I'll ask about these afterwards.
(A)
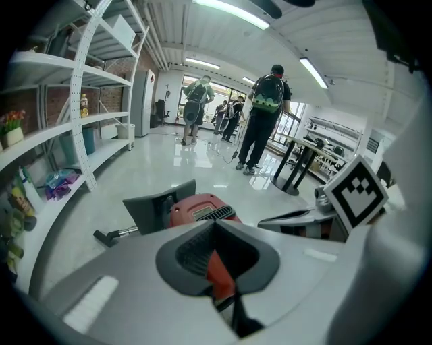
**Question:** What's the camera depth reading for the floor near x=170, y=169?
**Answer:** Roughly 118 cm.

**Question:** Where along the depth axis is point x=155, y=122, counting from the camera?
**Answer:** Roughly 314 cm.

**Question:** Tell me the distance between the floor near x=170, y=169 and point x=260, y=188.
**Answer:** Roughly 118 cm.

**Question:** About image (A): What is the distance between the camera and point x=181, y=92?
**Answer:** Roughly 384 cm.

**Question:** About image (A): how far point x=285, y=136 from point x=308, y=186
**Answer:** Roughly 154 cm.

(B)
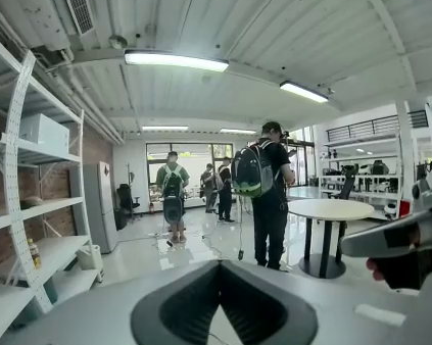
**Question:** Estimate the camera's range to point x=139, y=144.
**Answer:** Roughly 498 cm.

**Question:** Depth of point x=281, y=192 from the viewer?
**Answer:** Roughly 131 cm.

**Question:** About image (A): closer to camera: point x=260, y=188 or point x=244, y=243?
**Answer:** Point x=244, y=243.

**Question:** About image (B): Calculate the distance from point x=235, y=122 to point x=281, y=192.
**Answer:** Roughly 359 cm.

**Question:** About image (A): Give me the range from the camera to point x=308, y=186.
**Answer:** Roughly 177 cm.

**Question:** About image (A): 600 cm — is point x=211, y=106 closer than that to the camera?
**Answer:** Yes.

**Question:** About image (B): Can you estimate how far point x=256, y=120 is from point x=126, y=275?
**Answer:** Roughly 469 cm.

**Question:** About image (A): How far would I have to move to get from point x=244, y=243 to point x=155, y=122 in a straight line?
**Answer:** Roughly 423 cm.

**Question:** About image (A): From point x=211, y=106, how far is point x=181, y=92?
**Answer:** Roughly 166 cm.

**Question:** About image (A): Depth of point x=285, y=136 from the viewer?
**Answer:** Roughly 110 cm.

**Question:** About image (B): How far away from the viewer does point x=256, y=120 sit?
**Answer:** Roughly 447 cm.

